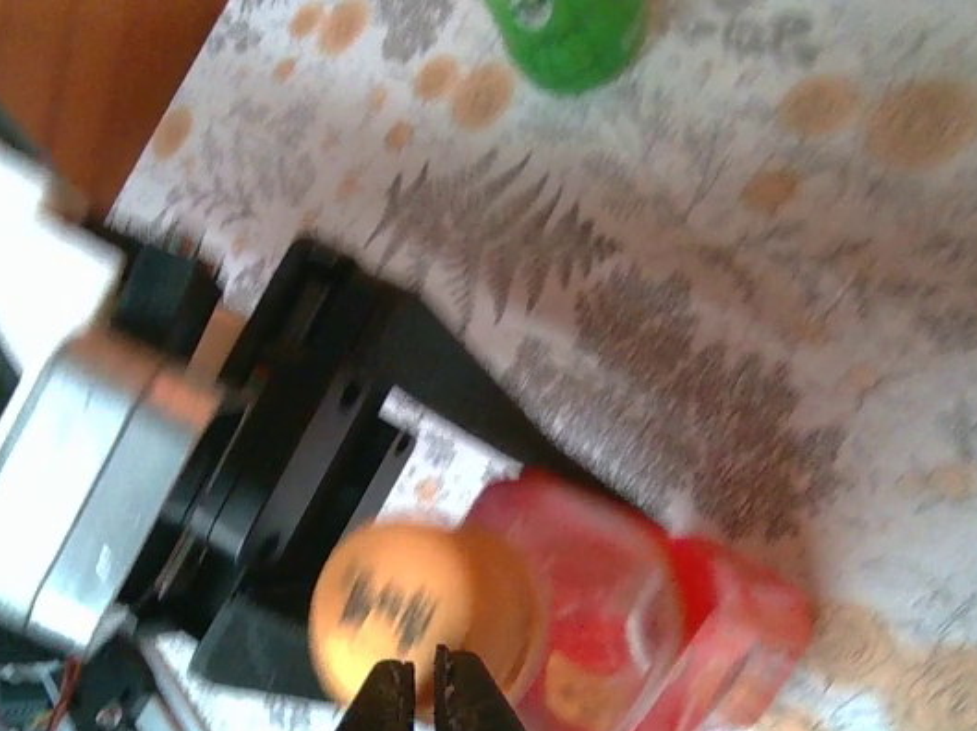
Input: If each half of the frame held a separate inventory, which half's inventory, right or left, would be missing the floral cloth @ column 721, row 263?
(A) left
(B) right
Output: A
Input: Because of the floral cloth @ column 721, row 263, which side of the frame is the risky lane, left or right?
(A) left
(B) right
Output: B
